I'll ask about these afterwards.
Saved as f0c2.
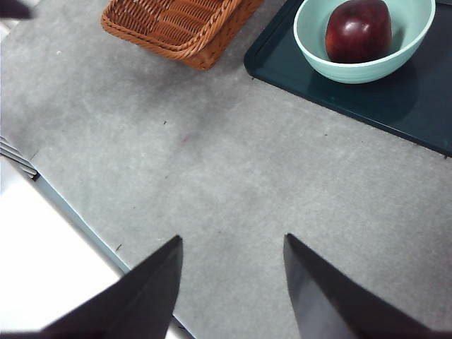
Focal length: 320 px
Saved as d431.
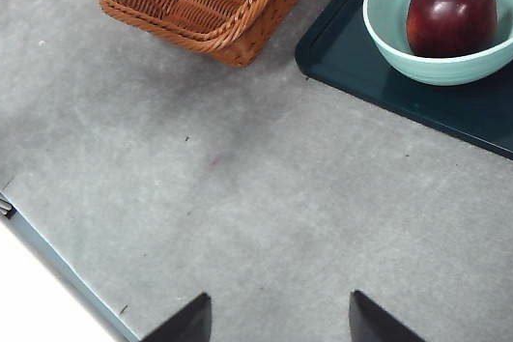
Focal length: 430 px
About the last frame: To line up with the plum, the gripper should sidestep right.
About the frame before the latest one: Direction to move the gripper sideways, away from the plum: left.
